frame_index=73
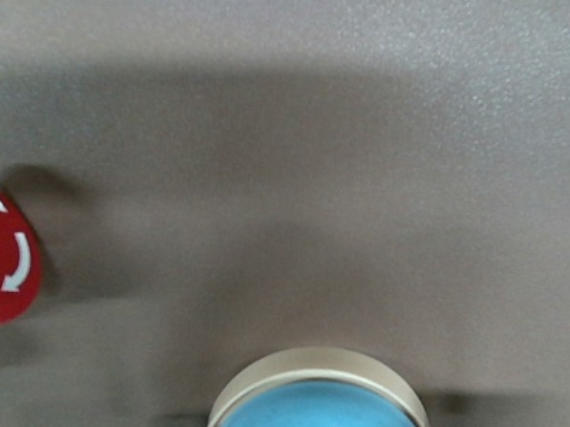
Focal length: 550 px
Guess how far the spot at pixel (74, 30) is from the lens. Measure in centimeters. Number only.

13.3

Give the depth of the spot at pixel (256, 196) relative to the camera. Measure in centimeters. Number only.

13.7

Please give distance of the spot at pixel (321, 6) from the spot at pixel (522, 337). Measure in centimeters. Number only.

9.7

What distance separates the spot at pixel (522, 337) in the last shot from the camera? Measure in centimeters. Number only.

13.9

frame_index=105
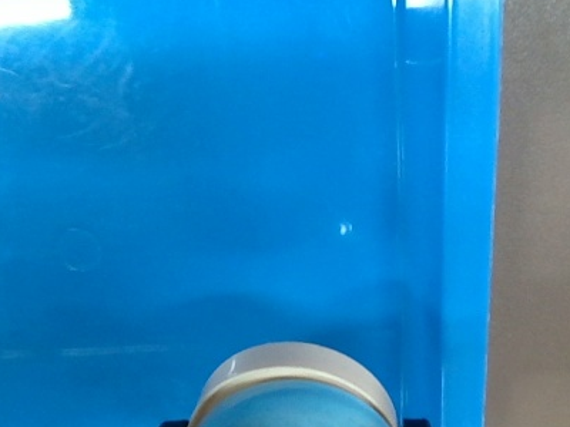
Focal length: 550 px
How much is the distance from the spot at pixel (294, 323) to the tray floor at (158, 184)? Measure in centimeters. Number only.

6.8

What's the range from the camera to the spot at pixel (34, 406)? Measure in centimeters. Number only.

22.5

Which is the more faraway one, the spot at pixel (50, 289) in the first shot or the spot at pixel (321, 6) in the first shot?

spot at pixel (50, 289) in the first shot

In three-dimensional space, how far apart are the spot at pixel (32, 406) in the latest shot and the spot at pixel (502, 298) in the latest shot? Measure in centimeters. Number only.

18.9

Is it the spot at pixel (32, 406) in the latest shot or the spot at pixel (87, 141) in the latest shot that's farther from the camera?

spot at pixel (32, 406) in the latest shot

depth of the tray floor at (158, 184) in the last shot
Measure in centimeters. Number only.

19.0

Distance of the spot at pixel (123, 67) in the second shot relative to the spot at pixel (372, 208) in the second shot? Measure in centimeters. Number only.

9.1

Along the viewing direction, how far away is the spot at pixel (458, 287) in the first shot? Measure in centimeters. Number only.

13.7

